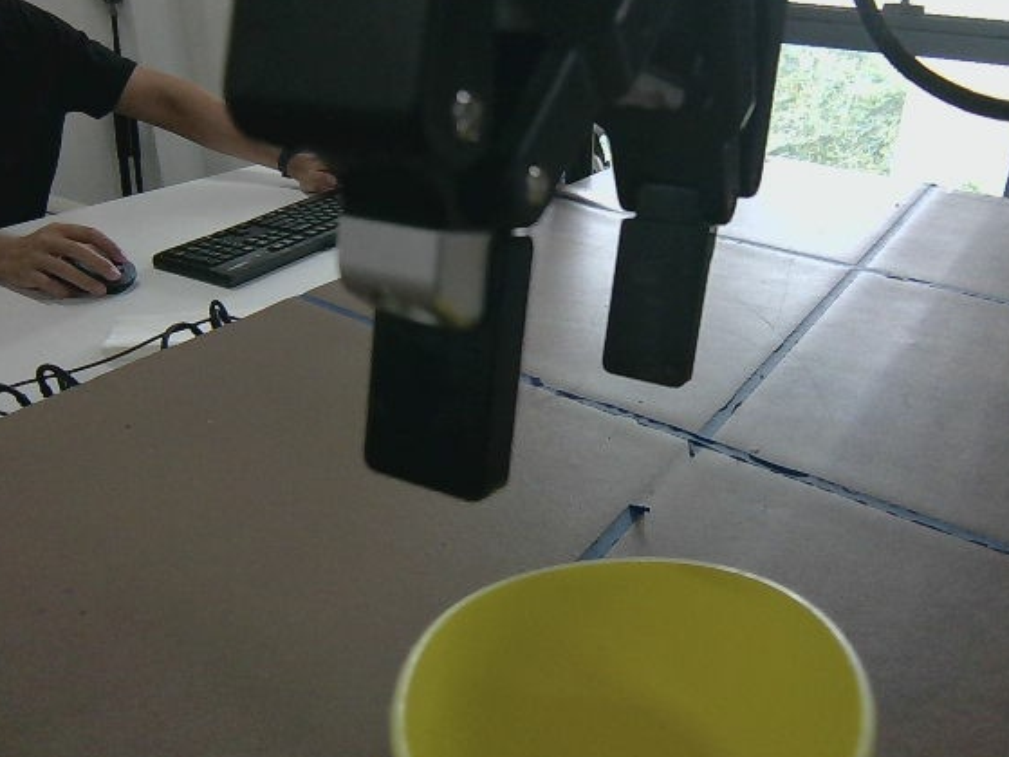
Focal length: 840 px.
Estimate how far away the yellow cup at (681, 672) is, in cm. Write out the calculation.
True size ≈ 10.3 cm
Edges: (401, 672), (863, 672)
Size in the image = 863 − 401 = 462 px
Distance from the camera = focal length × true size ÷ size in the image = 840 × 10.3 ÷ 462 = 18.7 cm
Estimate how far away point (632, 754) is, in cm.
18.8
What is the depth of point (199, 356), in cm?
65.6
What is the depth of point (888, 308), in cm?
78.7
